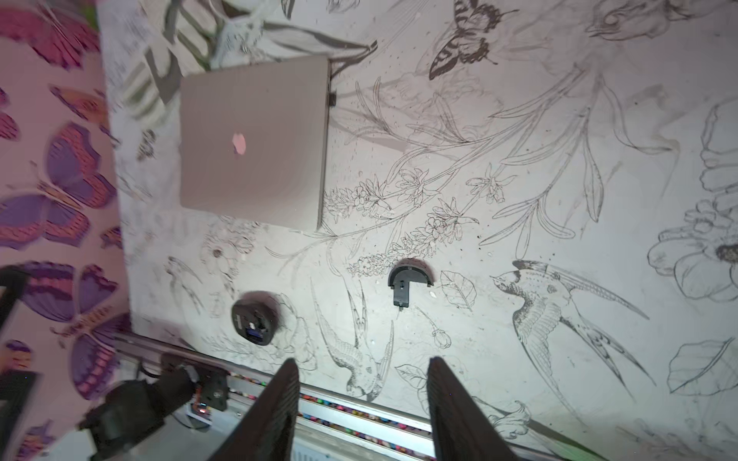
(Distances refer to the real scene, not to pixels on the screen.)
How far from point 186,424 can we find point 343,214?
526mm

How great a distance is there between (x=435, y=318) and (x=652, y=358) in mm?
186

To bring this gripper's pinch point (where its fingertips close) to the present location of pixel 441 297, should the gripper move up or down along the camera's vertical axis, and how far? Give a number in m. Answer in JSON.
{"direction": "down", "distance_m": 0.027}

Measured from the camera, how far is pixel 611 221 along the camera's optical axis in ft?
0.76

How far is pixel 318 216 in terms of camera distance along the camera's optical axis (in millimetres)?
353

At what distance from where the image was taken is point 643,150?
218 millimetres

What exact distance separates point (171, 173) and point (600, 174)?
64.8 cm

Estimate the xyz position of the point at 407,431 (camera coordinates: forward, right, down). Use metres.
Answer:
(0.334, 0.057, 0.247)

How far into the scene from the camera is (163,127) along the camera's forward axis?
0.50 meters

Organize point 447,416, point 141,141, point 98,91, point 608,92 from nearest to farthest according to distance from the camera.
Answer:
point 447,416 < point 608,92 < point 141,141 < point 98,91

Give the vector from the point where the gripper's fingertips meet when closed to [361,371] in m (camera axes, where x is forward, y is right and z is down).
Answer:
(0.259, -0.002, 0.134)

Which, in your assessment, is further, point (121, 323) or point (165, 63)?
point (121, 323)

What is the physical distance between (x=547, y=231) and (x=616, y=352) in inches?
4.57

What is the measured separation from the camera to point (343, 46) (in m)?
0.33

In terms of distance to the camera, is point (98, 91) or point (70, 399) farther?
point (98, 91)

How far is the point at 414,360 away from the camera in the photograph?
1.050 feet

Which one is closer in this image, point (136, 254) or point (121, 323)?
point (136, 254)

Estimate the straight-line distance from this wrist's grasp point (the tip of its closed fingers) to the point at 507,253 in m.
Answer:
0.23

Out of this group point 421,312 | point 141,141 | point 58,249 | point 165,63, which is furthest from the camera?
point 58,249

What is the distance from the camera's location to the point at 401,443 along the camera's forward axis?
335 mm

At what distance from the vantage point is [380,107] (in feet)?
1.03

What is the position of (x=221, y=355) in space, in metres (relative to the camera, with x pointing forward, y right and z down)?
(0.482, -0.261, 0.225)

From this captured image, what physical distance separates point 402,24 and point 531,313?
1.059ft

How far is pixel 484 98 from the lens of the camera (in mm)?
265

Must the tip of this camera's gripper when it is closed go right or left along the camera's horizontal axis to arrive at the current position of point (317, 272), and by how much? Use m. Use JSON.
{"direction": "left", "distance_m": 0.066}

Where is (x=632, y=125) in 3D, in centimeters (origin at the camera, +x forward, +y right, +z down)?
(22.0, 23.0, -7.9)

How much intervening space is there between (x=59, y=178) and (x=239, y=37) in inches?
21.53
